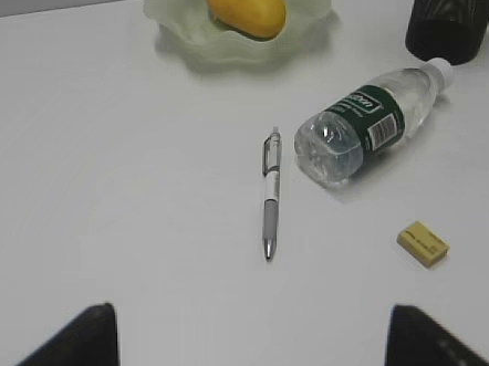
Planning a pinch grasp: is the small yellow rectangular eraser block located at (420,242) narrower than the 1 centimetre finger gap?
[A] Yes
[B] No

B

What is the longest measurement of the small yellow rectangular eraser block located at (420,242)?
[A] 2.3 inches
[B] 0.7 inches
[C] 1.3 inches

C

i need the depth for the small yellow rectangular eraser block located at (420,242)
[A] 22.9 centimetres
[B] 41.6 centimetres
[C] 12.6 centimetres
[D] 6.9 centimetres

B

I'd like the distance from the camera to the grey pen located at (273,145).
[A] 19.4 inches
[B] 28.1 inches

A

